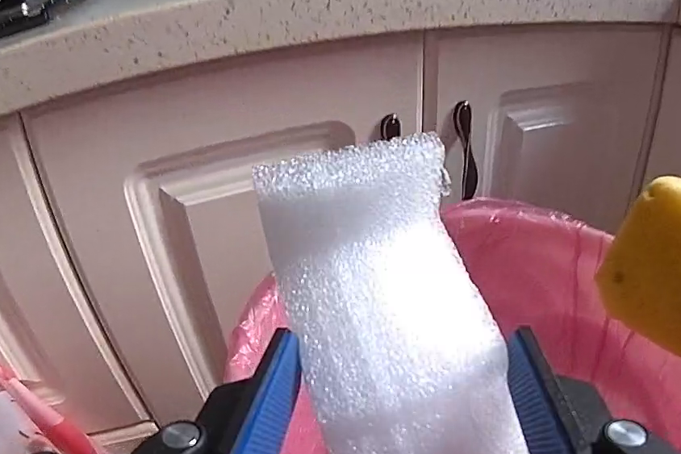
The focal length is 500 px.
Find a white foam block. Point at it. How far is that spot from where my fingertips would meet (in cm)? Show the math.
Where the fingertips would meet: at (403, 347), depth ~ 13.1 cm
White foam block: at (399, 340), depth ~ 11.9 cm
Ahead = object depth - fingertip depth = 11.9 - 13.1 = -1.2 cm
Right of the fingertips ~ -0.1 cm
Down from the fingertips ~ -0.5 cm
Distance = sqrt(ahead**2 + right**2 + down**2) = sqrt((-1.2)**2 + (-0.1)**2 + (-0.5)**2) = 1.3 cm
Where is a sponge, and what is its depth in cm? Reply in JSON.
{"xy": [678, 235], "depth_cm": 14.4}
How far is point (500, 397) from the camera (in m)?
0.120
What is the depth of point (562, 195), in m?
0.513
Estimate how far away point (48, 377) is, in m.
0.340
